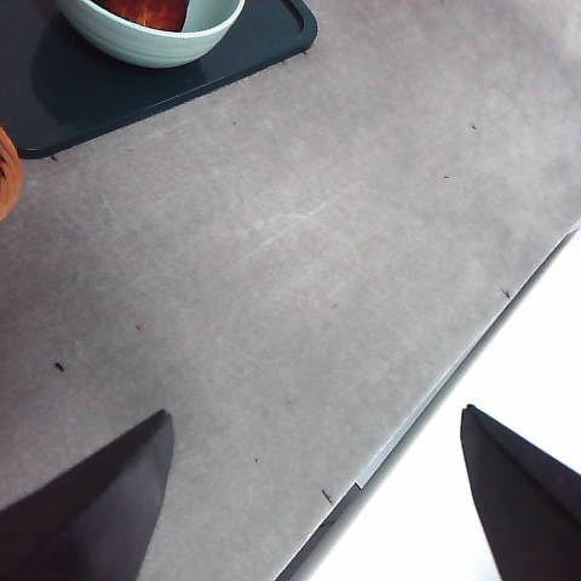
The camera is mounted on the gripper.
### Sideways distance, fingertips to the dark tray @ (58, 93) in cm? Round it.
I'd say 16 cm to the left.

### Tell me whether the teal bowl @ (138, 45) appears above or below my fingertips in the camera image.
In the camera image, the teal bowl @ (138, 45) is above the fingertips.

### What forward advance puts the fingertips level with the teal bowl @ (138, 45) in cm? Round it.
Still 24 cm.

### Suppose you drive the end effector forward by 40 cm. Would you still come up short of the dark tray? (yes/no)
no

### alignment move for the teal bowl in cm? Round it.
Needs 11 cm to the left and 9 cm up to point at the teal bowl.

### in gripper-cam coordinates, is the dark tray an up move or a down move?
Up, as the camera sees it.

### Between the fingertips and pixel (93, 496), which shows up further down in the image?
Pixel (93, 496) is further down in the image.

